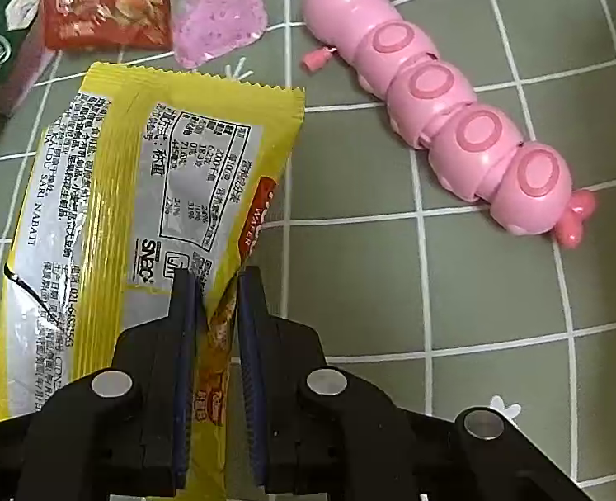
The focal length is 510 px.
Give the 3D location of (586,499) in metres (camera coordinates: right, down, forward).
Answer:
(0.043, 0.038, 0.061)

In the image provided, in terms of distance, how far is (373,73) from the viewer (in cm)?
18.1

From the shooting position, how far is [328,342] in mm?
169

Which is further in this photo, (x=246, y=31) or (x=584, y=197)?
(x=246, y=31)

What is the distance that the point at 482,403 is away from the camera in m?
0.151

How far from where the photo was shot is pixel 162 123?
0.124 metres

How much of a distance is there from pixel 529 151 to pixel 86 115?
135 mm

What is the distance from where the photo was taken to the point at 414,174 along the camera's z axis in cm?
18.2

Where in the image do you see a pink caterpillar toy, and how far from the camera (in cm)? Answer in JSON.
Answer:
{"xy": [453, 108], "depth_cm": 16.4}

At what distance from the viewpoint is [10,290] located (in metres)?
0.120

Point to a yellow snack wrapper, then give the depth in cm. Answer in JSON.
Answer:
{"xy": [131, 199], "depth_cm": 12.1}

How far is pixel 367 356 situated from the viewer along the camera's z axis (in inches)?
6.47

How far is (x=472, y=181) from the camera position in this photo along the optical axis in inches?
6.34

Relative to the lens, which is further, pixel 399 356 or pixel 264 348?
pixel 399 356

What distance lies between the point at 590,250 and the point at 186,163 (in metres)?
0.134

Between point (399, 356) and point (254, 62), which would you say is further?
point (254, 62)

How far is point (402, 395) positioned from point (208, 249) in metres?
0.081

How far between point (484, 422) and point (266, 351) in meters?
0.042

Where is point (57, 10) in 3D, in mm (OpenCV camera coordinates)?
(-127, -122, 218)
